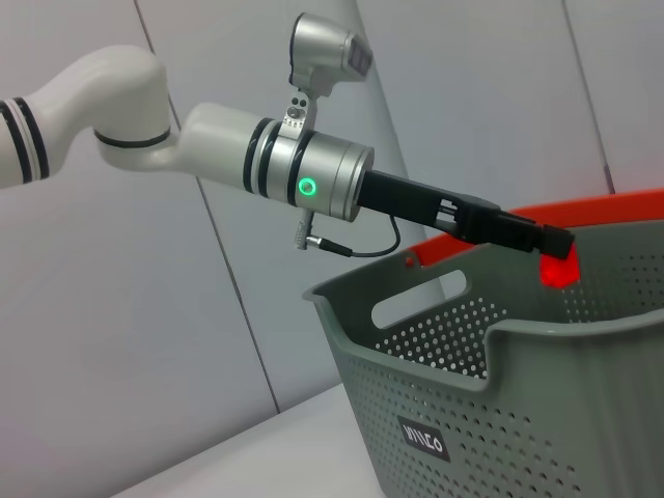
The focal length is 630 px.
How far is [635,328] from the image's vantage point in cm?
24.1

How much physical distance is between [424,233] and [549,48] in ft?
1.38

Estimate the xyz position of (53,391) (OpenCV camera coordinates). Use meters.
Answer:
(-0.350, 0.173, 0.778)

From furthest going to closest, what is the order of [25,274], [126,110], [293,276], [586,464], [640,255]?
[293,276]
[25,274]
[640,255]
[126,110]
[586,464]

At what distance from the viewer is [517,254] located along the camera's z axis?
24.77 inches

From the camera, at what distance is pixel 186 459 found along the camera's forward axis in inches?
33.09

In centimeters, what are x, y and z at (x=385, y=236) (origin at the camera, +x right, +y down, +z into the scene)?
(7.1, -2.2, 94.4)

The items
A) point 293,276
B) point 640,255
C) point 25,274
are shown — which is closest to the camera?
point 640,255

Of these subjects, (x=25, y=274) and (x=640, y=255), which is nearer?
(x=640, y=255)

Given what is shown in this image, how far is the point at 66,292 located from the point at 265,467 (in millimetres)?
325

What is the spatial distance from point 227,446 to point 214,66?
0.50 metres

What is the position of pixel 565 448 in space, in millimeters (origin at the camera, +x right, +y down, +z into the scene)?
(104, 91, 290)

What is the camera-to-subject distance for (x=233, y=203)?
0.86 meters

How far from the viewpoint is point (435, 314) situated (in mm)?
618

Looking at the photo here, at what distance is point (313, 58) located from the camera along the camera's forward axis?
421mm

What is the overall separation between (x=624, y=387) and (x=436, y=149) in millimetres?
596

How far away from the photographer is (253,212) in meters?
0.87

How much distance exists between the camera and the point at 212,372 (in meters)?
0.85

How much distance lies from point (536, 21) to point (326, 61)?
26.4 centimetres

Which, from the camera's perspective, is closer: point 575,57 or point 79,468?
point 575,57

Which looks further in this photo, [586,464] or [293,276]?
[293,276]

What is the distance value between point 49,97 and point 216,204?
0.43 metres

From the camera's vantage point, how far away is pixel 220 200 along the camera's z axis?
852 millimetres
